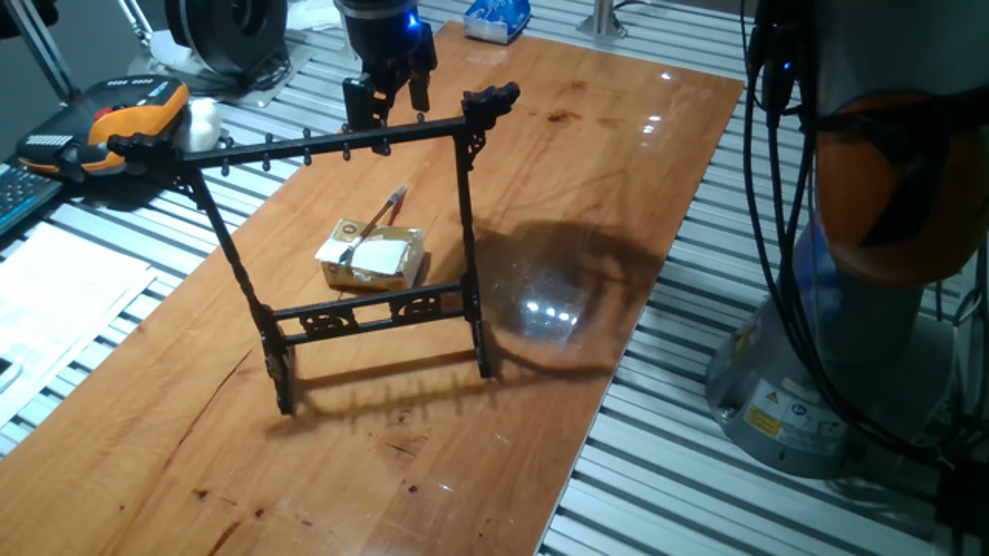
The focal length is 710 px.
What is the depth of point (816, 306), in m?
0.665
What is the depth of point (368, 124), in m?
0.748
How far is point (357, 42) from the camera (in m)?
0.722
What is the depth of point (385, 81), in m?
0.754
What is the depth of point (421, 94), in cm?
84.4
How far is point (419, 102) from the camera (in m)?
0.854
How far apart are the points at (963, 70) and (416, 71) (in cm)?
52.6
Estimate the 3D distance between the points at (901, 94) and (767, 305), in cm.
28.7
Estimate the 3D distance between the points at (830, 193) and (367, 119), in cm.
45.4
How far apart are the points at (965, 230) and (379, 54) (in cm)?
53.5
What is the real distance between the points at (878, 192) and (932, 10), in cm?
11.7
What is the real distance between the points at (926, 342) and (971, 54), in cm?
31.1
